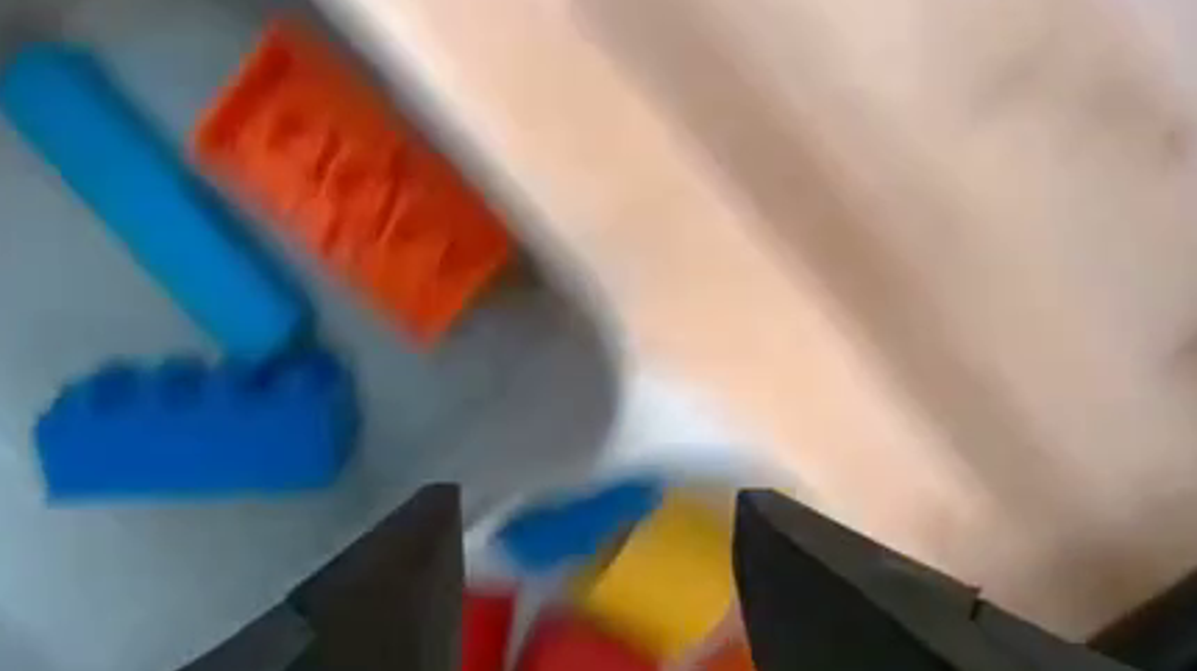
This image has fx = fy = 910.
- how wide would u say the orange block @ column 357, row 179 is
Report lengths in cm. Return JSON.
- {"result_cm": 3.3}
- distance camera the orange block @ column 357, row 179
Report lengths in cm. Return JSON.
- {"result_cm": 18.3}
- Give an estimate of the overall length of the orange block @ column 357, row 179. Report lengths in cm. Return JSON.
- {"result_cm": 6.7}
